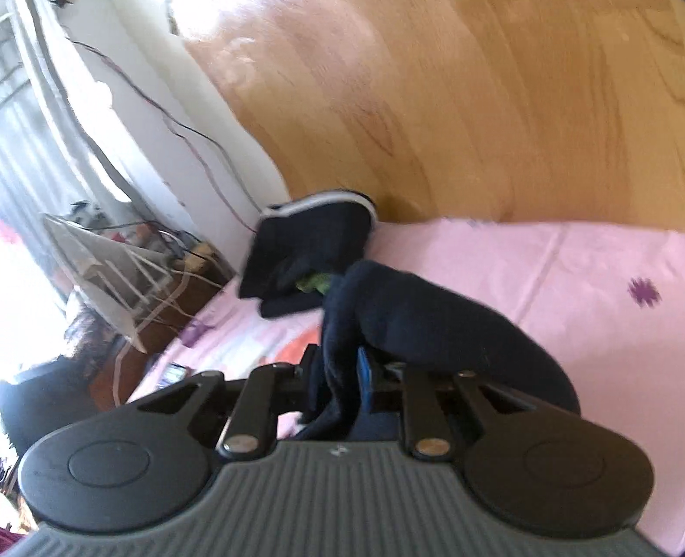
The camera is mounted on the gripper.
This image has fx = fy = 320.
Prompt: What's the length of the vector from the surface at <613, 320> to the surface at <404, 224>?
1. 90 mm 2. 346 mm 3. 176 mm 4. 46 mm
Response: 2. 346 mm

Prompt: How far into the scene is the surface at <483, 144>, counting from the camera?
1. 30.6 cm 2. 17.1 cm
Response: 1. 30.6 cm

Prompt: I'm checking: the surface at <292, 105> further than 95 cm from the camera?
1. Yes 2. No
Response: 2. No

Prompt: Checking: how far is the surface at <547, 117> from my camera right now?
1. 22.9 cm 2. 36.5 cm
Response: 1. 22.9 cm

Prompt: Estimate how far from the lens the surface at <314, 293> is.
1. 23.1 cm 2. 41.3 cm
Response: 2. 41.3 cm

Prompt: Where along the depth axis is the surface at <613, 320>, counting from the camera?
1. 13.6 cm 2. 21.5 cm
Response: 2. 21.5 cm

